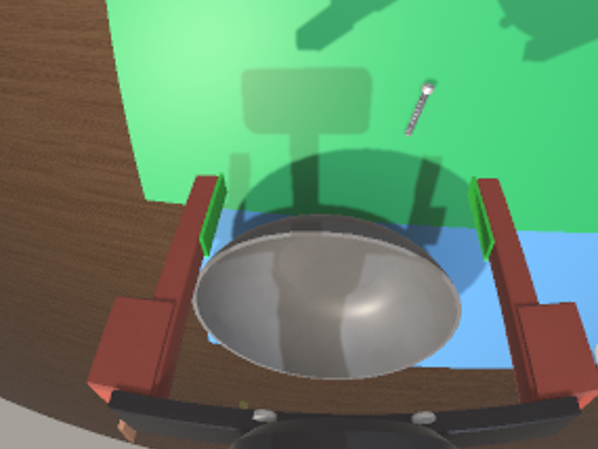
Query: Say the depth of the bolt at (418, 108). Report lengths in metres. No need to be exact.
Result: 0.22 meters
Query: So how far away from us is the bowl at (326, 298) in this picture? Report lengths in metres. No need to be exact.
Result: 0.35 meters
Query: Camera distance of the spot at pixel (439, 145)? Report lengths in metres. No need to be exact.
Result: 0.24 meters
